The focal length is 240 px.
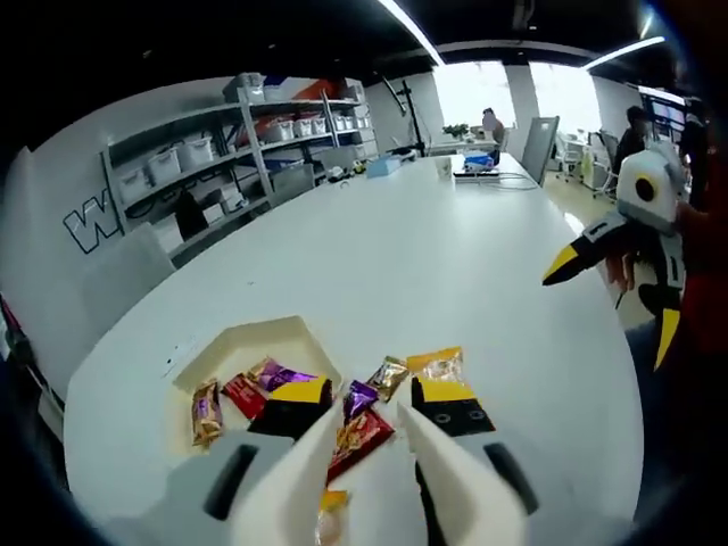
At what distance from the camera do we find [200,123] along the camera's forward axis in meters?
1.605

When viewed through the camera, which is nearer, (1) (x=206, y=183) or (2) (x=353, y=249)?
(2) (x=353, y=249)

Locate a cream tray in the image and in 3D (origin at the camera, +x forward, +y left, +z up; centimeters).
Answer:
(245,338), at (26.8, 15.6, -8.2)

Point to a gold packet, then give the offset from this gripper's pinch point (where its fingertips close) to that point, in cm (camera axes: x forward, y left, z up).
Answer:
(389, 378), offset (7.2, -2.1, -4.1)

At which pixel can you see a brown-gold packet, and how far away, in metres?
(207, 412), 0.167 metres

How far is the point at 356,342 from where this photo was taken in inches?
10.09

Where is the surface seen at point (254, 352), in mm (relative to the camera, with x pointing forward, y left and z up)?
(261, 141, -96)

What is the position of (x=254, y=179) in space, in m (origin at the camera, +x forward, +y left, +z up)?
(2.551, 1.408, 1.159)

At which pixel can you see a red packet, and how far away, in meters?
[245, 395], 0.186 meters

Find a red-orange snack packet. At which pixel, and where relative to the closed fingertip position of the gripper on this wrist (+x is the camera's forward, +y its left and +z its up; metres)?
[361, 436], offset (0.024, 0.003, -0.069)

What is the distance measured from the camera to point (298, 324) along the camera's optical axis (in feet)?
0.839

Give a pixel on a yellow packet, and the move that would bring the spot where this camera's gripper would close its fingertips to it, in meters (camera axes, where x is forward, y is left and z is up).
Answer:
[435, 364], offset (0.067, -0.059, -0.028)

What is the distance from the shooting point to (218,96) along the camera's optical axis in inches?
73.71

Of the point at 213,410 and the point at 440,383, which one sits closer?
the point at 440,383

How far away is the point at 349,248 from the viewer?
47.6cm

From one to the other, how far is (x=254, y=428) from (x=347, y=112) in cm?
494.4

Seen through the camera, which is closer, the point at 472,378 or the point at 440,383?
the point at 440,383

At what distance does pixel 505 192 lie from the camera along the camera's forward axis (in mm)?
587

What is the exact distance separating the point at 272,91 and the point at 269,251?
8.807 feet

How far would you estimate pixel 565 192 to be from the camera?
8.856 feet

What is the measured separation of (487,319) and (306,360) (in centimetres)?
19.9

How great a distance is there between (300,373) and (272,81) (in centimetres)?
403.1

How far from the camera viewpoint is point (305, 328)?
0.806 ft
